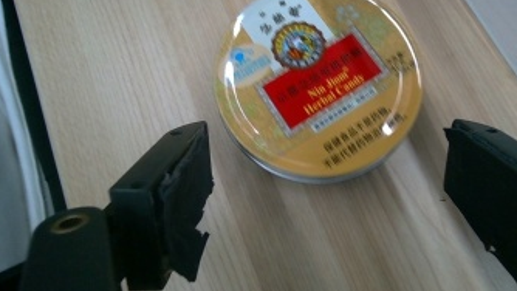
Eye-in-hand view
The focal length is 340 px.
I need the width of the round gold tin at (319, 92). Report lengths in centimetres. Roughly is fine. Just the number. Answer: 7
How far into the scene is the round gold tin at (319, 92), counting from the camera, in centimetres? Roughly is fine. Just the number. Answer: 11
